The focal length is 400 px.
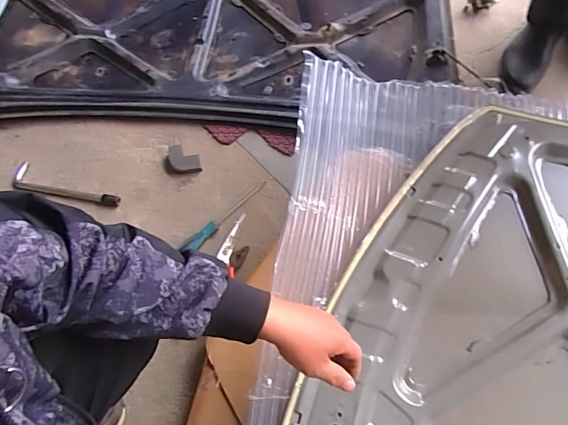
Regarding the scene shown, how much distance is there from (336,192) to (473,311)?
12.78 inches

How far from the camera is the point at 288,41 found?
3.600 ft

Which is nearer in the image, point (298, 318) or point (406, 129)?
point (298, 318)

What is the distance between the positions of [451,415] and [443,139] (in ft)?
1.603

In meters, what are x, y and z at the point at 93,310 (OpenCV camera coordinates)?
(-0.193, 0.098, 0.419)

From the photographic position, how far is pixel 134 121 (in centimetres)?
105.3

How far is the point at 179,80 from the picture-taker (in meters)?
1.087

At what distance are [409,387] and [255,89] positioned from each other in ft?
2.569

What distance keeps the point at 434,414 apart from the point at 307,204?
408 mm

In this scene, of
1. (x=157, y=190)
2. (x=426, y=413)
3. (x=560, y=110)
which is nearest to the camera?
(x=426, y=413)

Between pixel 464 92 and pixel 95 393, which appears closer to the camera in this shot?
pixel 95 393

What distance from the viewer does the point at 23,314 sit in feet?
1.169

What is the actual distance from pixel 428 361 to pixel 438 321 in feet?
0.232

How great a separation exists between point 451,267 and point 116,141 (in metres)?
0.845

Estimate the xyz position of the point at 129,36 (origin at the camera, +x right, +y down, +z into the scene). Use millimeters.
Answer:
(-442, -506, 1169)

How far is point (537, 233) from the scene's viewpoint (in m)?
0.724

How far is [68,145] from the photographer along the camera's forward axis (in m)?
1.047

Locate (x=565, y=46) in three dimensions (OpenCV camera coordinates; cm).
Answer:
(71.2, -41.9, 98.6)

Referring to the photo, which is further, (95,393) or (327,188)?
(327,188)

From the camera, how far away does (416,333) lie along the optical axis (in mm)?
700

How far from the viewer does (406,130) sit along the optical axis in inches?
34.49

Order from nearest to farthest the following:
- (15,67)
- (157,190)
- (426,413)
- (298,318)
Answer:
(298,318), (426,413), (157,190), (15,67)

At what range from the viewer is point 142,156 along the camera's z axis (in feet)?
3.338
